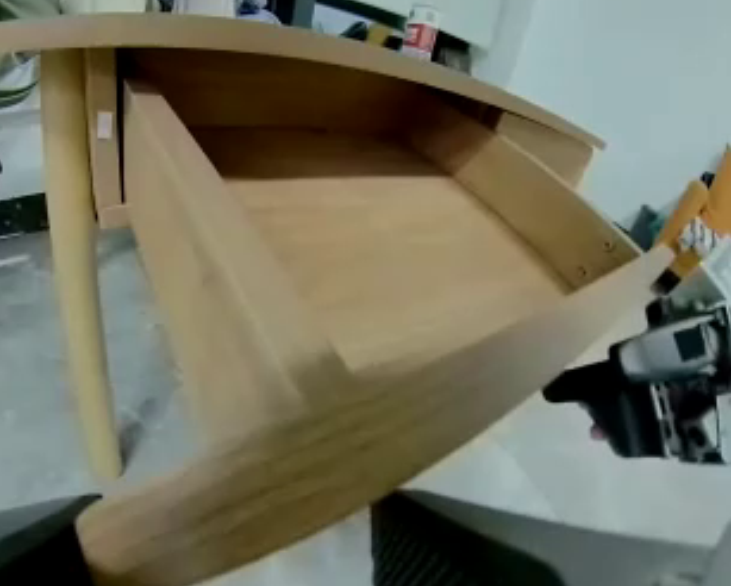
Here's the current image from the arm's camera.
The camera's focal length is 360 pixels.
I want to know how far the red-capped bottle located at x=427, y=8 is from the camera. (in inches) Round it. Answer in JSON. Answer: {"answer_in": 27}
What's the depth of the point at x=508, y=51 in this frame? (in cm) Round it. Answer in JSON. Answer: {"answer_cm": 147}
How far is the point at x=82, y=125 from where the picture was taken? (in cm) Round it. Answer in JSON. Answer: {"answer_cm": 17}
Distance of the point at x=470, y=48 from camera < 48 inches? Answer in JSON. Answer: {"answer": false}
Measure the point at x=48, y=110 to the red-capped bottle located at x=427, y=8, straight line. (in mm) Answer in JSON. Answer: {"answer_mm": 787}
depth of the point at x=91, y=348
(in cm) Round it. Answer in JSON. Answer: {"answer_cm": 25}
